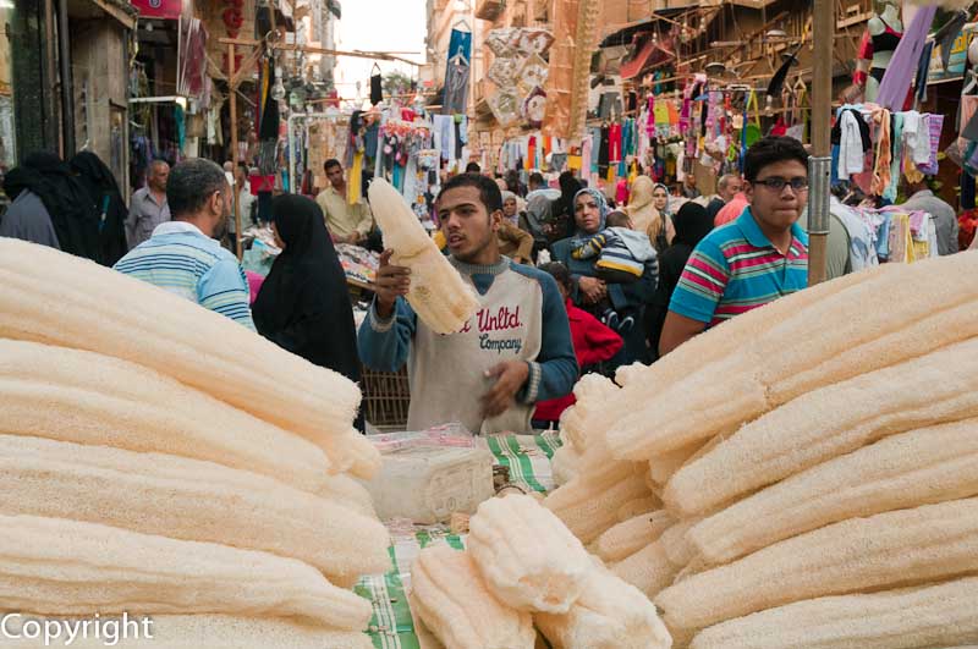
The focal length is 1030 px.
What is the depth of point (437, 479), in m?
2.459
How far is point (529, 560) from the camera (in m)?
1.545
